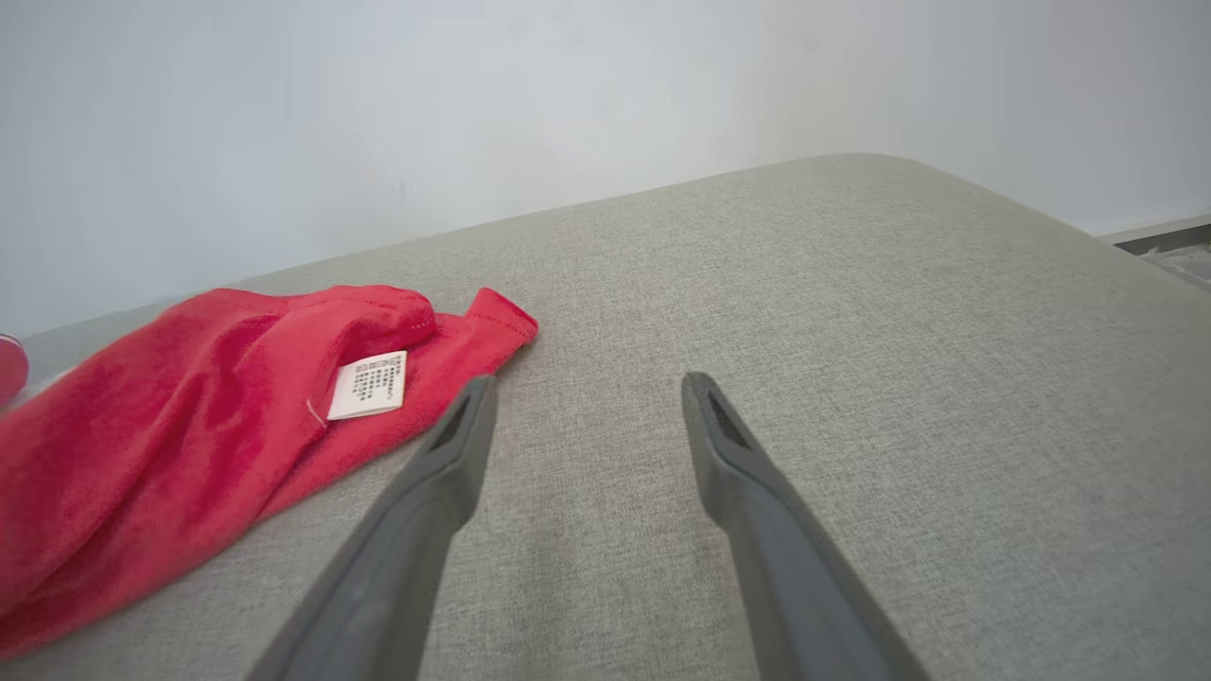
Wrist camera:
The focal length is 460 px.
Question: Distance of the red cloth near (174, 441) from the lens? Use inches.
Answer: 6.6

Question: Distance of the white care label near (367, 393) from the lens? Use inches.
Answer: 7.5

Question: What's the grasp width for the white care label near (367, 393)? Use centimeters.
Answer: 3.0

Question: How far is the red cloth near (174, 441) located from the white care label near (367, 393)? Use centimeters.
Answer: 7.0

